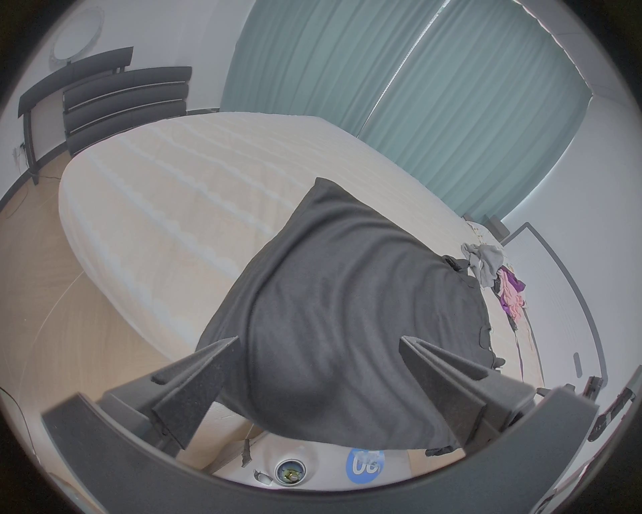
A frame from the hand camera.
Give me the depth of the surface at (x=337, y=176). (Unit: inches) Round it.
It's about 17 inches away.
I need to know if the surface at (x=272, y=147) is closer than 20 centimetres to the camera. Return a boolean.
False
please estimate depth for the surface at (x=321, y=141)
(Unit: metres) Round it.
Somewhere near 0.62 metres.
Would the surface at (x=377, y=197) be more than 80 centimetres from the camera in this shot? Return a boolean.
False
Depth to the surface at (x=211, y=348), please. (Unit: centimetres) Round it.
The depth is 7 centimetres.
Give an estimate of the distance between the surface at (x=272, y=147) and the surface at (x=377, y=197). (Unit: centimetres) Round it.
Looks like 32 centimetres.
